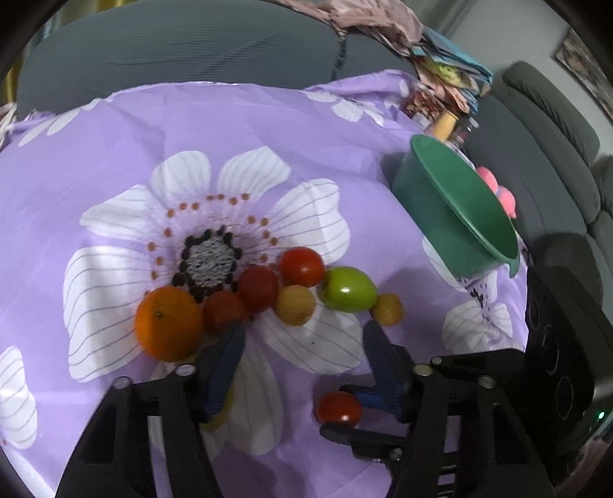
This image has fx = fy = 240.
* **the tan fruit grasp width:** 25 mm
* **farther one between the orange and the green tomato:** the green tomato
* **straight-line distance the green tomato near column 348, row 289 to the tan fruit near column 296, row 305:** 38 mm
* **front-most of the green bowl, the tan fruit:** the tan fruit
